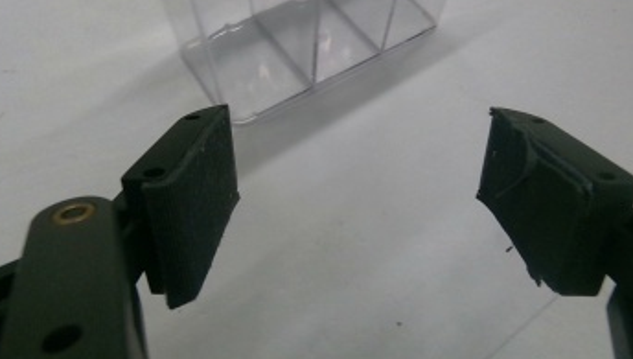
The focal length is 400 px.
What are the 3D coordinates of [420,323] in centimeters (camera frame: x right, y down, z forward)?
(3.8, 5.2, 14.5)

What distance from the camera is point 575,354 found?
0.14m

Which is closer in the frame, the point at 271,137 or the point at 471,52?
the point at 271,137

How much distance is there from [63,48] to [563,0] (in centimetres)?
27.4

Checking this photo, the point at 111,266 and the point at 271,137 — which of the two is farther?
the point at 271,137

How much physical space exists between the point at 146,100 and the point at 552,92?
19.7cm

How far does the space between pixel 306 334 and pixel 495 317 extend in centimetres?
7.0

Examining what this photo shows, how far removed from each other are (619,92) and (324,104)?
5.95 inches

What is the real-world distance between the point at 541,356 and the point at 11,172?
21.7cm

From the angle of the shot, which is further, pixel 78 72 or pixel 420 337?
pixel 78 72

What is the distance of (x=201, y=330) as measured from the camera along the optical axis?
14.1 centimetres

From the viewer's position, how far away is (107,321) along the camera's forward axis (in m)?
0.06

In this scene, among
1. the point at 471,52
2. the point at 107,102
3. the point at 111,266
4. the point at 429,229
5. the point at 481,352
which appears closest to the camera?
the point at 111,266

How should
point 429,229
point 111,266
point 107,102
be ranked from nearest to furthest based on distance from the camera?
1. point 111,266
2. point 429,229
3. point 107,102

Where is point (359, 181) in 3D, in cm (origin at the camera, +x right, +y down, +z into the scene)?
(1.9, 0.1, 16.9)

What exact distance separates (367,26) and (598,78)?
12.4 centimetres

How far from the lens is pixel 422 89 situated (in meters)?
0.19

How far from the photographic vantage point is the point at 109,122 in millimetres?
178

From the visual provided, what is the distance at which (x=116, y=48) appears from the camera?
197mm

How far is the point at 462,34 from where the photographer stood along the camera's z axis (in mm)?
211

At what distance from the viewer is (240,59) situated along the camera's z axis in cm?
19.6

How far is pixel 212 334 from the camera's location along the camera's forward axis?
0.14m

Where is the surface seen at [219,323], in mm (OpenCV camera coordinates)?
(-34, 51, 143)
